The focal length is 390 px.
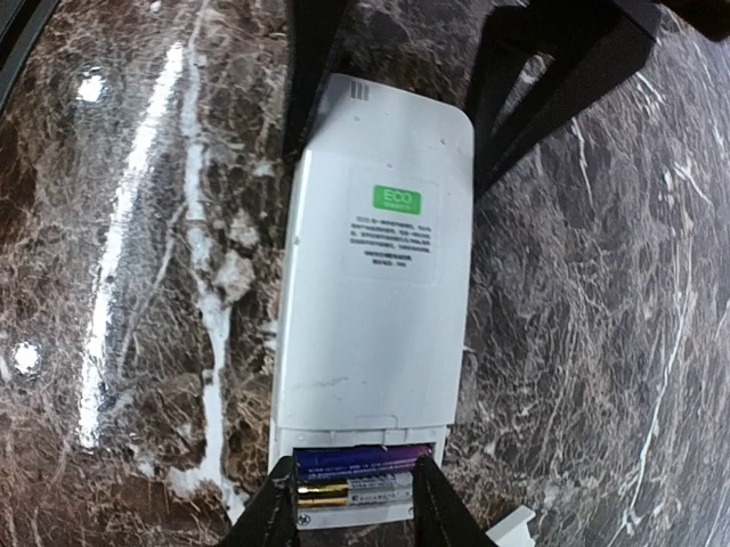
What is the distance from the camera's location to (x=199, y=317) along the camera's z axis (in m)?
0.107

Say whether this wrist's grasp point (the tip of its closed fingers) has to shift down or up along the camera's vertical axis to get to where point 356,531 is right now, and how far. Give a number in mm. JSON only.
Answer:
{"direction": "down", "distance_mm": 38}

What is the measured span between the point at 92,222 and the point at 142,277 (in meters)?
0.023

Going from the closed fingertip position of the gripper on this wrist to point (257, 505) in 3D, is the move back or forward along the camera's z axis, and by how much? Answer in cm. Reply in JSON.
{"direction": "back", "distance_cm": 2.5}

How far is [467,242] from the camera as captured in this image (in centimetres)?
11.5

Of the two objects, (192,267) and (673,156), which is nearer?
(192,267)

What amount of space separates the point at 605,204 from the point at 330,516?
0.589ft

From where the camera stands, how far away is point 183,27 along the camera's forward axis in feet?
0.356

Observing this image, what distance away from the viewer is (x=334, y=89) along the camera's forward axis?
0.104m

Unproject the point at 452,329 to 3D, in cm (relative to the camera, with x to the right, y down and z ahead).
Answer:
(2.9, 1.6, 11.1)

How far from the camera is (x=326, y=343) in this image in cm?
10.0

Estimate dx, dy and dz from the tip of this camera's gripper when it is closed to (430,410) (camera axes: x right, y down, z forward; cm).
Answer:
(2.2, -1.2, 1.5)

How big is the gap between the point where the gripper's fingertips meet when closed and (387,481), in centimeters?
1.7

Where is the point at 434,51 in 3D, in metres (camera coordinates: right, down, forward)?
(0.032, -0.090, 0.138)

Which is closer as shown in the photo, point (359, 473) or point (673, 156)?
point (359, 473)

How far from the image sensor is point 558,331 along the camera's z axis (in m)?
0.148

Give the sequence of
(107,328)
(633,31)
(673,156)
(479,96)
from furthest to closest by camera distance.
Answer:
(673,156), (479,96), (107,328), (633,31)

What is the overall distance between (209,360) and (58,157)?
81 mm

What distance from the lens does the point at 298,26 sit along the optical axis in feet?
0.239

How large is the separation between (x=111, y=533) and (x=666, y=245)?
0.300 meters

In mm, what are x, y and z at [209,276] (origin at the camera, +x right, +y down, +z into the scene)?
(-42, 1, 108)

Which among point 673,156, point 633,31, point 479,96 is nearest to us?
point 633,31

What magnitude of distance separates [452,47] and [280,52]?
73 mm

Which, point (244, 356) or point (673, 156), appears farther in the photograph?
point (673, 156)

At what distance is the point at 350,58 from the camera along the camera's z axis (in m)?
0.126

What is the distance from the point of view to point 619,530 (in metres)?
0.163

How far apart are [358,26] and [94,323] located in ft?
0.451
